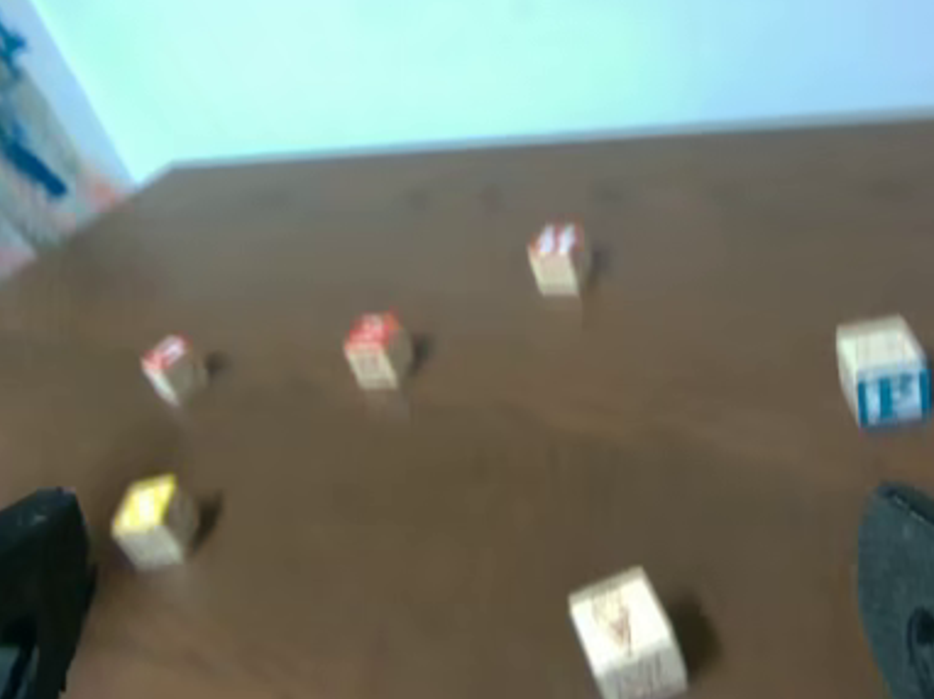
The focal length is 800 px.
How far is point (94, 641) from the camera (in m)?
0.40
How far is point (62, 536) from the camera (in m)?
0.09
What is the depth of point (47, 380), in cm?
66.1
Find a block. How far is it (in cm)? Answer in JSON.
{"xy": [617, 612], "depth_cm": 28.7}
